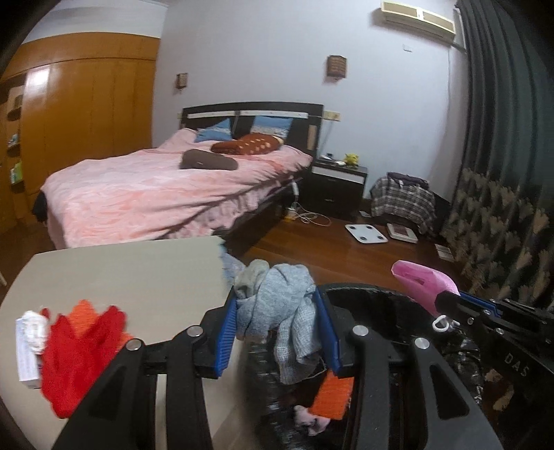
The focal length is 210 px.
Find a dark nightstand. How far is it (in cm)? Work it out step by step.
Position in the image: (331, 191)
Edges: (303, 181), (362, 195)
Apparent size = sqrt((362 - 303)^2 + (195 - 181)^2) = 61 px
True size ≈ 53.0 cm
Depth = focal length * true size / apparent size = 210 * 53.0 / 61 = 182.5 cm
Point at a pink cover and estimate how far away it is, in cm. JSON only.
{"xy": [137, 196], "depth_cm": 63.1}
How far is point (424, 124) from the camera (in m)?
1.462
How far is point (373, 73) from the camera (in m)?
1.453
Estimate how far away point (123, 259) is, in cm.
35.1
